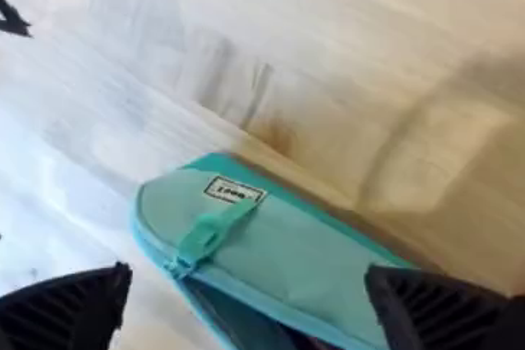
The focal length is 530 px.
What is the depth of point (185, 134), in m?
0.37
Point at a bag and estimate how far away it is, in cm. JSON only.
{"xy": [267, 262], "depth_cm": 27.5}
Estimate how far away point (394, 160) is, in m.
0.31
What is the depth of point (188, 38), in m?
0.35
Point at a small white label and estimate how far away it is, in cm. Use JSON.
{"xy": [225, 189], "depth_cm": 31.8}
